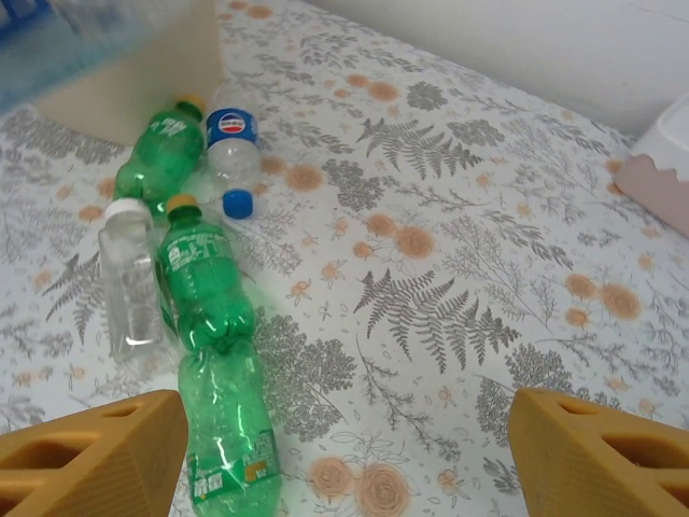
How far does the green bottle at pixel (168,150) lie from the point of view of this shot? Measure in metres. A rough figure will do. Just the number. 0.43
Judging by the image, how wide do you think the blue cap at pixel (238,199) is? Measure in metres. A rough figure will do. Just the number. 0.03
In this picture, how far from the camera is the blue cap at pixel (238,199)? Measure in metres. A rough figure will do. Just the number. 0.43
